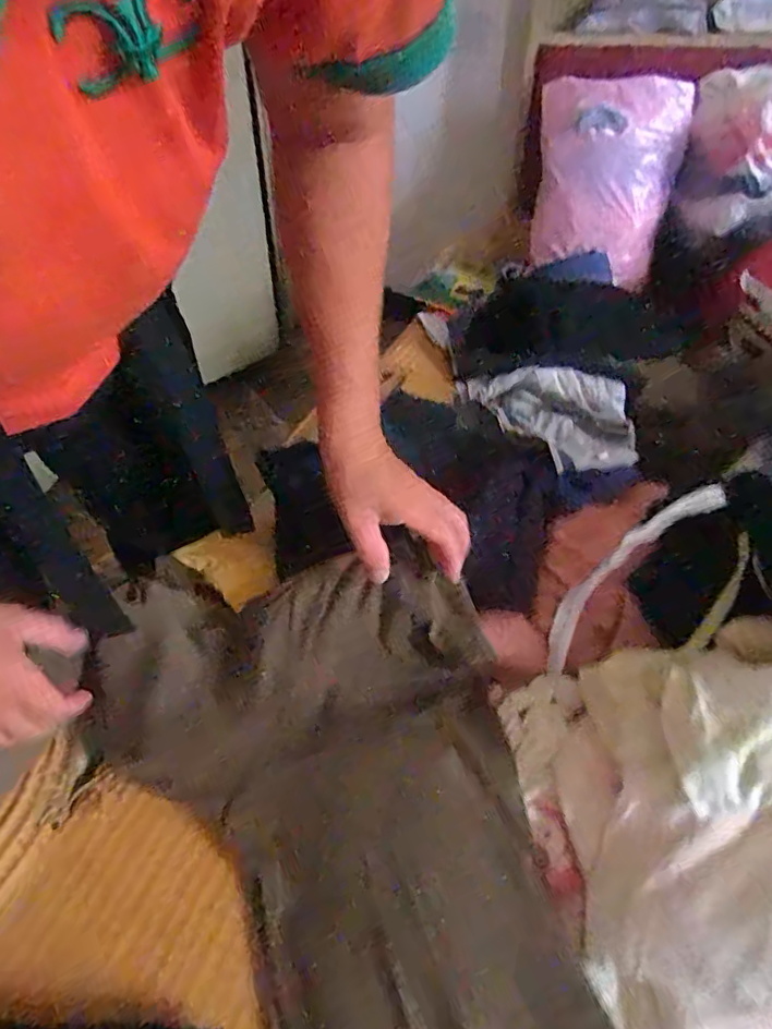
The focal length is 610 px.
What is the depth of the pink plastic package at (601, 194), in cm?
93.7
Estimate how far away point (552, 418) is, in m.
0.609
